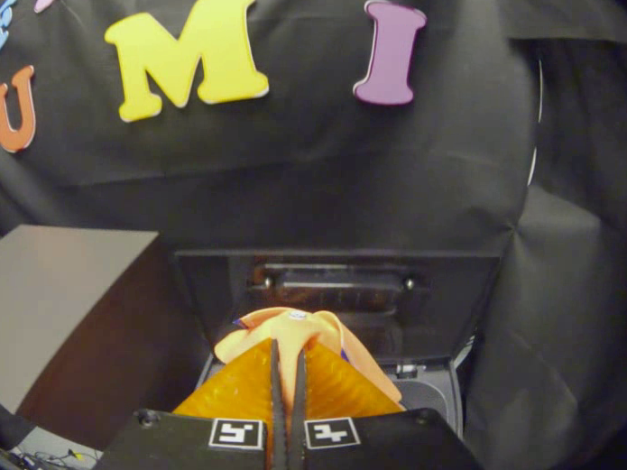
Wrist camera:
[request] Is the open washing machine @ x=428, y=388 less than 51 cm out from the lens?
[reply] Yes
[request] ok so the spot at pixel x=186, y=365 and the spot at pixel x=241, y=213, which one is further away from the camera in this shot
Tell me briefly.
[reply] I'd go with the spot at pixel x=241, y=213.
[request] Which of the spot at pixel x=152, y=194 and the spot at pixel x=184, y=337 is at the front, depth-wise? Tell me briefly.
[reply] It looks like the spot at pixel x=184, y=337 is nearer.
